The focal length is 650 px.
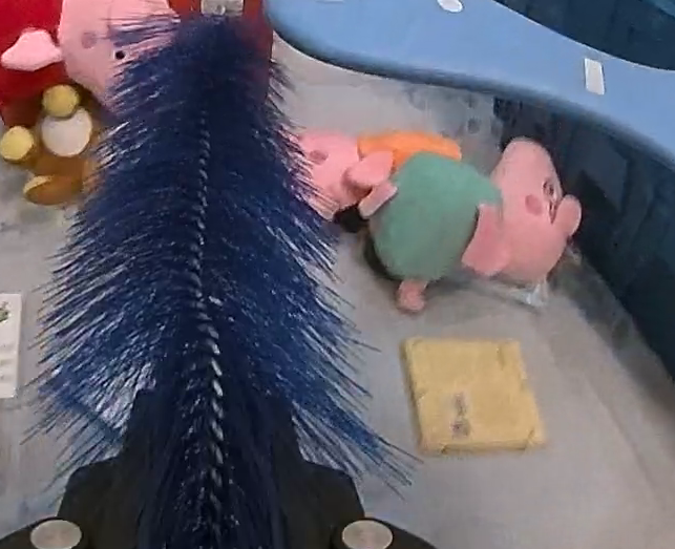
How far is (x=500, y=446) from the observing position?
44.0 cm

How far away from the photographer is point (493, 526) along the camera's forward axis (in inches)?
15.66

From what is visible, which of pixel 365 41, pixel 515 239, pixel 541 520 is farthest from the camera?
pixel 515 239

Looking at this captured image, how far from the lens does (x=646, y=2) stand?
1.378 ft

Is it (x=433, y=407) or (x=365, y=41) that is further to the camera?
(x=433, y=407)

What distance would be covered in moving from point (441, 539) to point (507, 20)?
33.5 centimetres

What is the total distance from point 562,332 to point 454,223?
150mm

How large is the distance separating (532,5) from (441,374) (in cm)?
34.9

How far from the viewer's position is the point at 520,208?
20.15 inches

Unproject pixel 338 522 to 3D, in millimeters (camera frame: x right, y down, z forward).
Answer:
(1, 34, 84)

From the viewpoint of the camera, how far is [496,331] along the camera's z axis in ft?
1.74

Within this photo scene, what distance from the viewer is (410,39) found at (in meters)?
0.13

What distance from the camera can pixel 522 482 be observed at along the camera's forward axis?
0.43m

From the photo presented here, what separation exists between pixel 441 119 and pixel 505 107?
0.15 meters

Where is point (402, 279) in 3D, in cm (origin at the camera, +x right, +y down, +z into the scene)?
(5.2, 0.4, 51.4)

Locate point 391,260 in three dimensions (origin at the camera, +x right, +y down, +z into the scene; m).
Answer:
(0.042, -0.010, 0.503)

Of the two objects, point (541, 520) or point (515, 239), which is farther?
point (515, 239)

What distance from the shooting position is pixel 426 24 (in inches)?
5.08

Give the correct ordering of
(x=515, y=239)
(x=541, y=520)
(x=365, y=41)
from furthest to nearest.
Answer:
(x=515, y=239) > (x=541, y=520) > (x=365, y=41)

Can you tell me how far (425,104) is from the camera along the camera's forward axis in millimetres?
795

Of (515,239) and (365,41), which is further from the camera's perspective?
(515,239)

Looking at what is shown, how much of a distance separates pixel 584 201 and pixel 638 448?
0.22 metres

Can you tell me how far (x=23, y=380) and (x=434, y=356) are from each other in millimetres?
298
